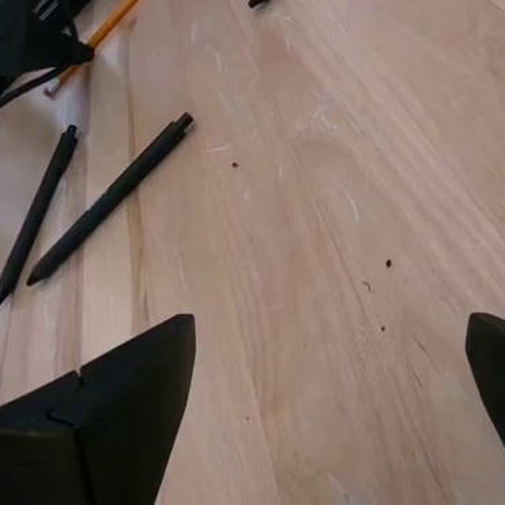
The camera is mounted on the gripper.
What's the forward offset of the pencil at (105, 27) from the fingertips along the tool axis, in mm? 362
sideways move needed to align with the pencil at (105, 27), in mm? left by 177
